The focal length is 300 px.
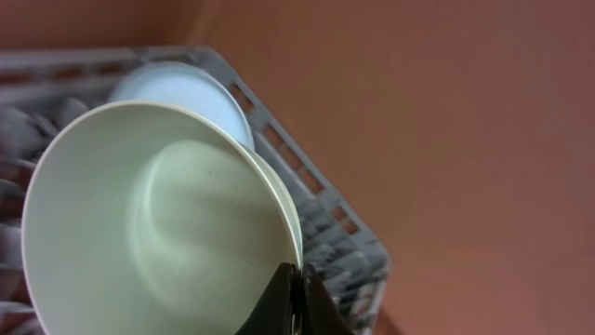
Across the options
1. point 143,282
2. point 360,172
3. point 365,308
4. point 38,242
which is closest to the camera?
point 38,242

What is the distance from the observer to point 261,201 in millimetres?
141

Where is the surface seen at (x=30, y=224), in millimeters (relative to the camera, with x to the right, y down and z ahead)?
(-102, 22, 115)

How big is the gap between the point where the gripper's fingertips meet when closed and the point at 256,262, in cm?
5.7

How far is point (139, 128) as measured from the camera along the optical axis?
0.12 metres

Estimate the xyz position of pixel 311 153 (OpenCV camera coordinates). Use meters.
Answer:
(0.030, -0.024, 0.523)

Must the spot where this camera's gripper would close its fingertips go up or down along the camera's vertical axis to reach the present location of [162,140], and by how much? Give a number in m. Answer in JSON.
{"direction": "up", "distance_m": 0.047}

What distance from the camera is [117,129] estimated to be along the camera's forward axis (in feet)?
0.39

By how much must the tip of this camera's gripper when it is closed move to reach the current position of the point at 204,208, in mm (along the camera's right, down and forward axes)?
(-45, -14, 56)

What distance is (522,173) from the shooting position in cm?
39.1

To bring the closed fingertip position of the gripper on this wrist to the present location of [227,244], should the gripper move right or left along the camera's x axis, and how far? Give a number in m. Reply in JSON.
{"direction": "left", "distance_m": 0.034}

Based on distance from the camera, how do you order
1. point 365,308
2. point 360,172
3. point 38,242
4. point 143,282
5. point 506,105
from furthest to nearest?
point 360,172 > point 365,308 > point 506,105 > point 143,282 > point 38,242

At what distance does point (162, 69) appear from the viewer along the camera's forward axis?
32.1cm

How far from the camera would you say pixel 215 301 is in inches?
5.85

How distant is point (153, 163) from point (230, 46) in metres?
0.42

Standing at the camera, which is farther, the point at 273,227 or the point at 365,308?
the point at 365,308

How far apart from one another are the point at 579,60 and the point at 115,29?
0.58m

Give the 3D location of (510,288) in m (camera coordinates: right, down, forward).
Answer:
(0.331, 0.187, 0.457)

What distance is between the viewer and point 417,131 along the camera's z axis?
42.9 centimetres

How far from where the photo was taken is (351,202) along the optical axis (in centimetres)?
52.4

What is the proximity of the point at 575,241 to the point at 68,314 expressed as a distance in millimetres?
538

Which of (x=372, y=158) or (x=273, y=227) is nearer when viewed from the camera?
(x=273, y=227)

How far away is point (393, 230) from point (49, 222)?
478 millimetres

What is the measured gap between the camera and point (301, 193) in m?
0.56

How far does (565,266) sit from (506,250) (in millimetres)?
70

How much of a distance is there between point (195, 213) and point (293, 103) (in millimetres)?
377
